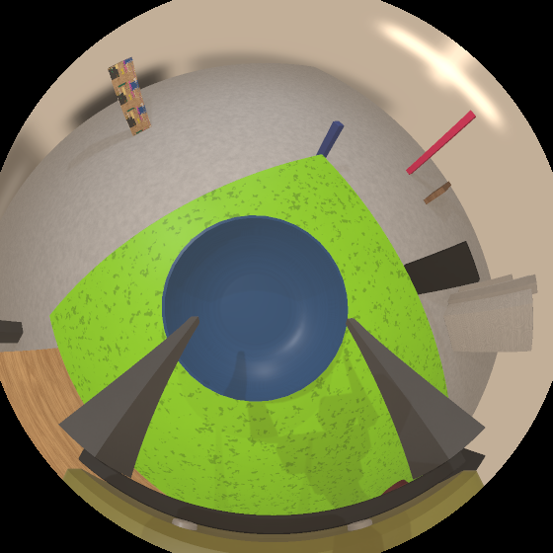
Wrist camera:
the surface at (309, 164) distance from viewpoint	0.247m
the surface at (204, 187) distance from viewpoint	1.207m
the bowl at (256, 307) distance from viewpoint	0.186m
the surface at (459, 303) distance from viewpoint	1.315m
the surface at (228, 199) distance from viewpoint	0.209m
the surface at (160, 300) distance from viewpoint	0.171m
